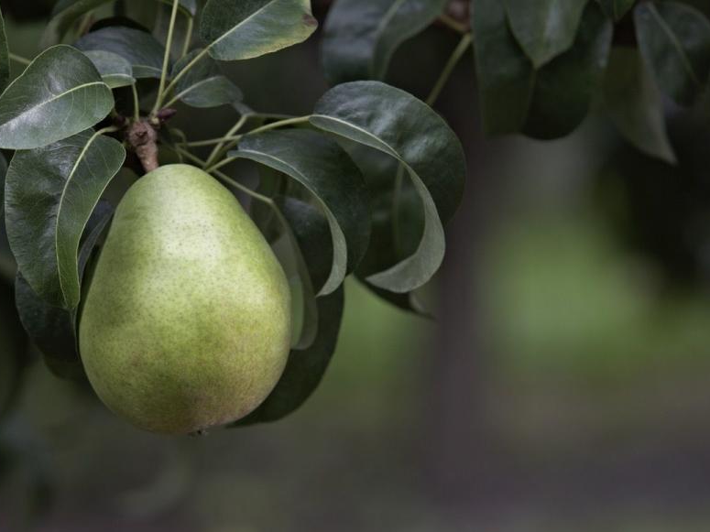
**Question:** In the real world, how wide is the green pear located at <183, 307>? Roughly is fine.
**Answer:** 7 centimetres

